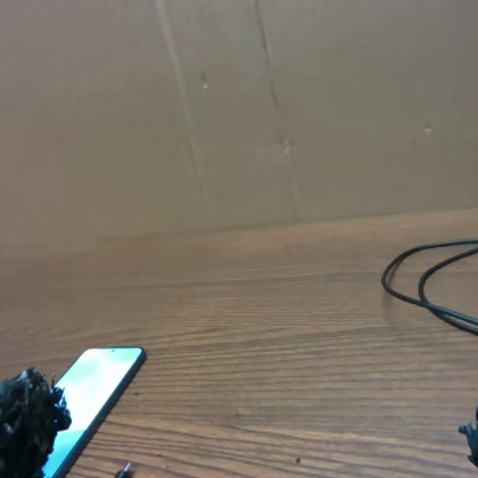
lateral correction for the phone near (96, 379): Left
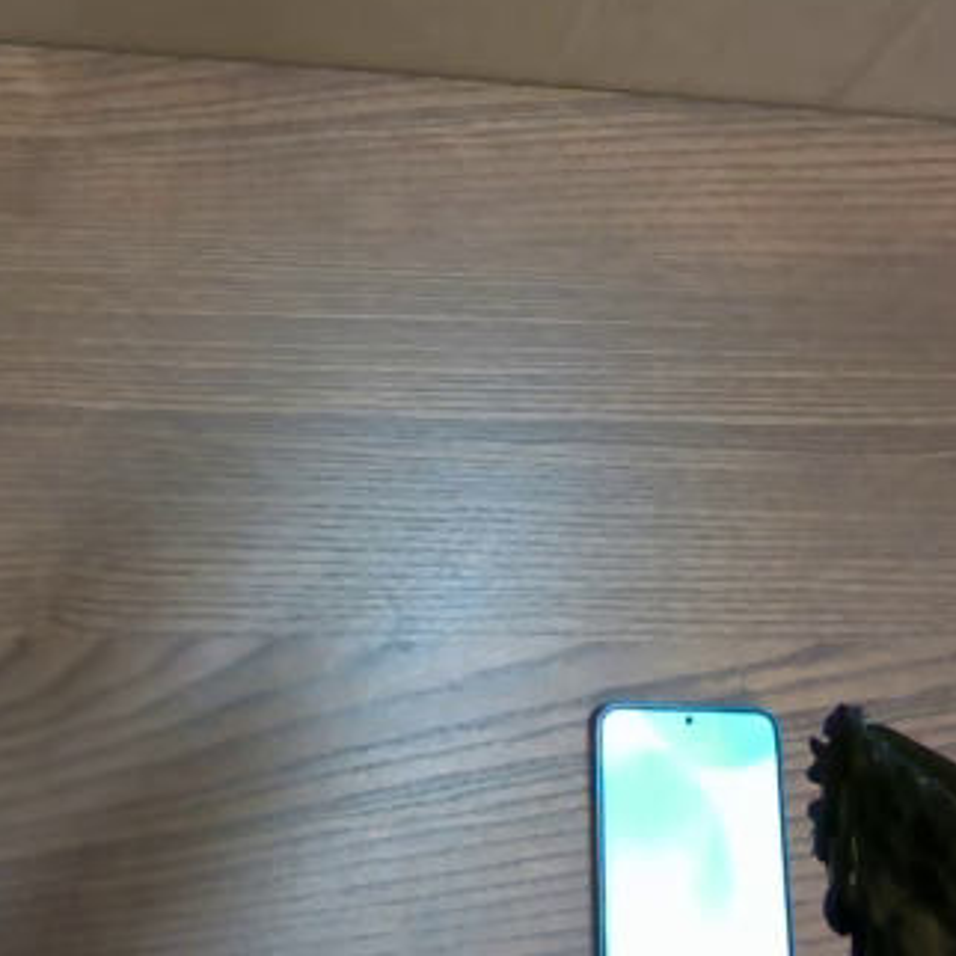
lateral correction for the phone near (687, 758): Right
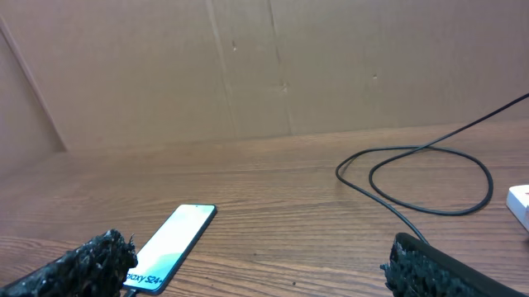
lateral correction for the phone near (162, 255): Left
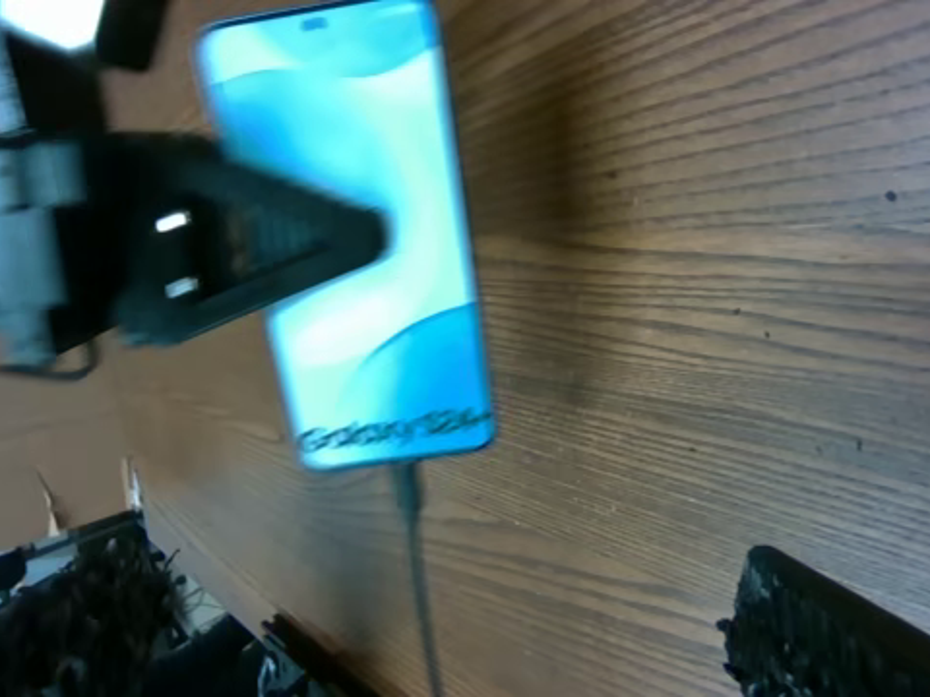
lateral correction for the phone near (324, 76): Left
